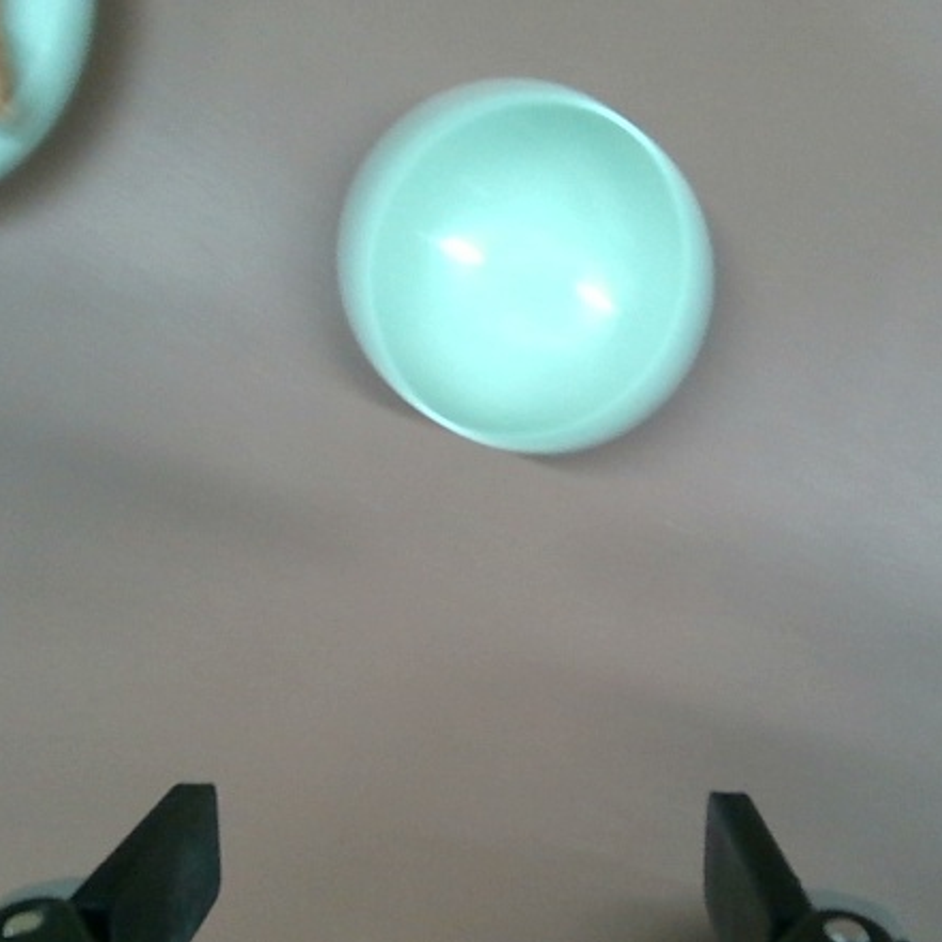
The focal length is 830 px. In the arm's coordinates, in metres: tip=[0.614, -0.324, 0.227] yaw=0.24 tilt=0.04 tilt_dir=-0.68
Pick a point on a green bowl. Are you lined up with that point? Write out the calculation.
Green bowl: pixel (528, 265)
Spot straight below the gripper: (481, 595)
Error right in the picture ≈ 0.025 m
Error up in the picture ≈ 0.148 m
Picture right, in the arm's axes = (cos(yaw), sin(yaw)) = (cos(0.24), sin(0.24)) = (0.971, 0.238)
Picture up, in the arm's axes = (-sin(yaw), cos(yaw)) = (-0.238, 0.971)
Move = error right × picture right + error up × picture up = 0.025 × (0.971, 0.238) + 0.148 × (-0.238, 0.971) = (-0.011, 0.150) m
Goal = tip + move = (0.614, -0.324) + (-0.011, 0.150) = (0.603, -0.174) m
Length of the move = √((-0.011)² + 0.150²) = 0.150 m
Lined up (within 0.02 m)? 0.150 ≥ 0.02, so no
